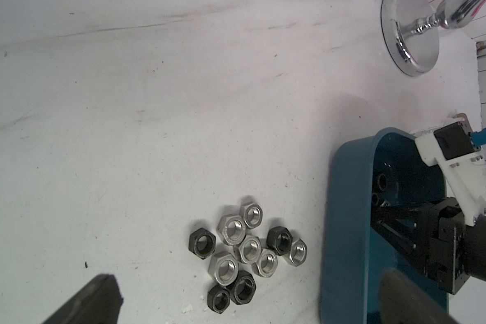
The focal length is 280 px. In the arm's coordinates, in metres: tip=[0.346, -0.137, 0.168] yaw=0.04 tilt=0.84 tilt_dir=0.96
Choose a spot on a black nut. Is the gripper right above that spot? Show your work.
Black nut: pixel (200, 239)
Going straight down, the gripper lands at: (131, 222)
Gap right in the image ≈ 0.060 m
Gap up in the image ≈ -0.018 m
Image right, in the arm's axes = (cos(yaw), sin(yaw)) = (cos(0.04), sin(0.04)) = (0.999, 0.040)
Image up, in the arm's axes = (-sin(yaw), cos(yaw)) = (-0.040, 0.999)
Move = gap right × image right + gap up × image up = 0.060 × (0.999, 0.040) + (-0.018) × (-0.040, 0.999) = (0.061, -0.016) m
Goal = tip + move = (0.346, -0.137) + (0.061, -0.016) = (0.407, -0.153) m
Distance to move = √(0.061² + (-0.016)²) = 0.063 m
Lined up (within 0.02 m)? 0.063 ≥ 0.02, so no
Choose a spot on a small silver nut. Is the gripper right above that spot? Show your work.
Small silver nut: pixel (231, 227)
Going straight down, the gripper lands at: (131, 222)
Gap right in the image ≈ 0.092 m
Gap up in the image ≈ -0.012 m
Image right, in the arm's axes = (cos(yaw), sin(yaw)) = (cos(0.04), sin(0.04)) = (0.999, 0.040)
Image up, in the arm's axes = (-sin(yaw), cos(yaw)) = (-0.040, 0.999)
Move = gap right × image right + gap up × image up = 0.092 × (0.999, 0.040) + (-0.012) × (-0.040, 0.999) = (0.092, -0.008) m
Goal = tip + move = (0.346, -0.137) + (0.092, -0.008) = (0.438, -0.145) m
Distance to move = √(0.092² + (-0.008)²) = 0.092 m
Lined up (within 0.02 m)? 0.092 ≥ 0.02, so no
